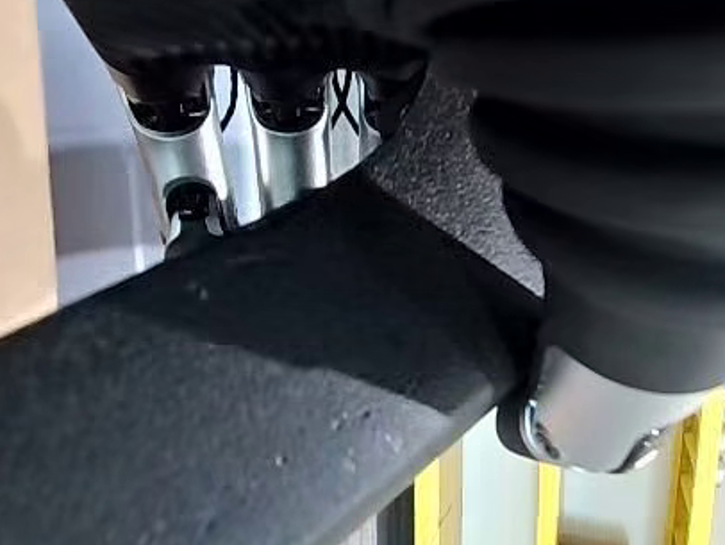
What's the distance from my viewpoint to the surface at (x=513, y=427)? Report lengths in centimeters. about 10.0 centimeters
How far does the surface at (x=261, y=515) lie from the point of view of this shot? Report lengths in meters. about 0.072 meters
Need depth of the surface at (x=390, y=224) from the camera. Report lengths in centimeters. about 11.0 centimeters
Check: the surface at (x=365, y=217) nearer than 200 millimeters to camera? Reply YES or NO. YES
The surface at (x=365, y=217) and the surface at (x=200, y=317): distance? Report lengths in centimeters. about 3.8 centimeters
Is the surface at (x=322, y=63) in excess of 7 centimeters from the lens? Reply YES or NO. YES
